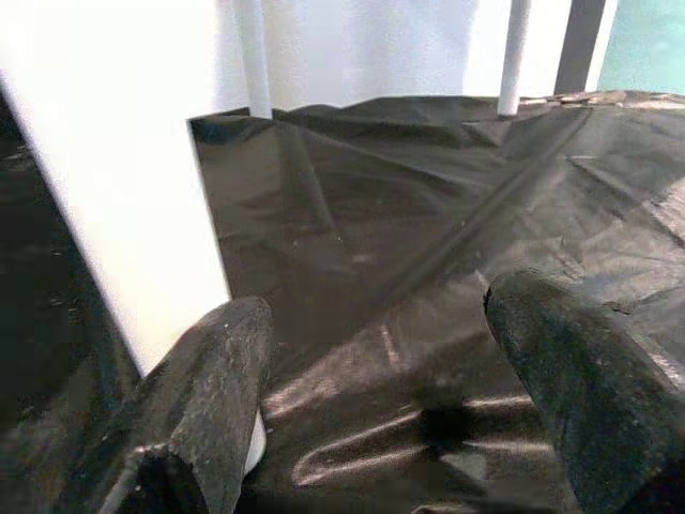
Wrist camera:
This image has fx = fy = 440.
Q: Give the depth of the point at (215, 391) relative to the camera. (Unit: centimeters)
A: 6.8 cm
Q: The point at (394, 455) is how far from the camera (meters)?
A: 0.112 m
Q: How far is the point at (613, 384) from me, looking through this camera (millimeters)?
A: 62 mm
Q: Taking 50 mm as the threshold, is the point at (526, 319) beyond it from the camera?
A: yep
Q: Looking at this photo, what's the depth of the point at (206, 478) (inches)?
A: 2.5 in
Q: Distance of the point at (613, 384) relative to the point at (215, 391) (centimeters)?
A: 5.9 cm
